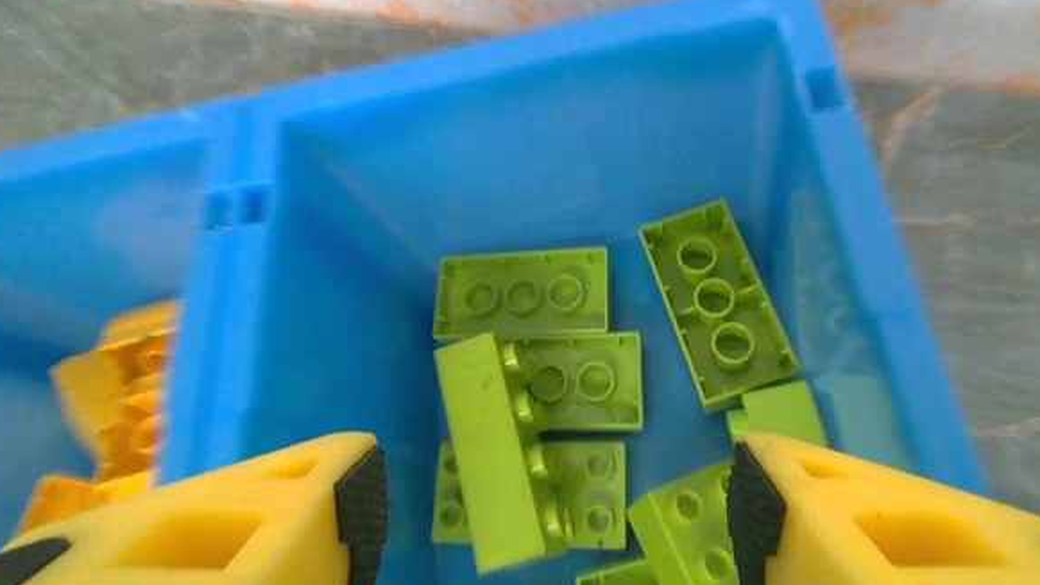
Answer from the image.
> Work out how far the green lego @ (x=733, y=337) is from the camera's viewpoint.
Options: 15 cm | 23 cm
23 cm
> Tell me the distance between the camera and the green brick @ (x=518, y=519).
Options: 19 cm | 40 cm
19 cm
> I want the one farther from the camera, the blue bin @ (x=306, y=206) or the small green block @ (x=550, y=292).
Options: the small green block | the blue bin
the small green block
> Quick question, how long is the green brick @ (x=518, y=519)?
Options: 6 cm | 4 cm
6 cm
